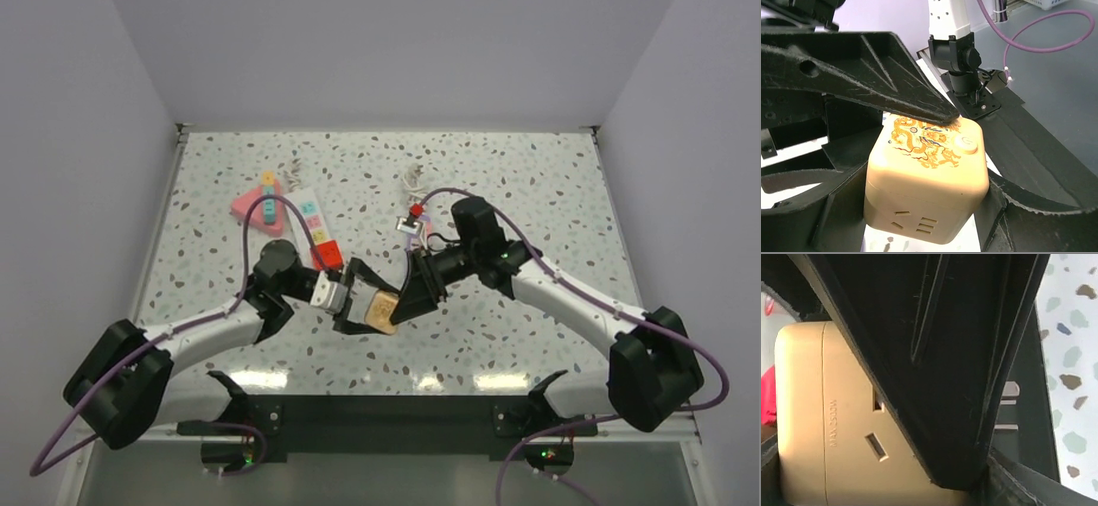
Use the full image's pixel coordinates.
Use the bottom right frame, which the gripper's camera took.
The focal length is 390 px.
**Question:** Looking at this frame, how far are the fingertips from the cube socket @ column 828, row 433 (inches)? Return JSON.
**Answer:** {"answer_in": 1.6}

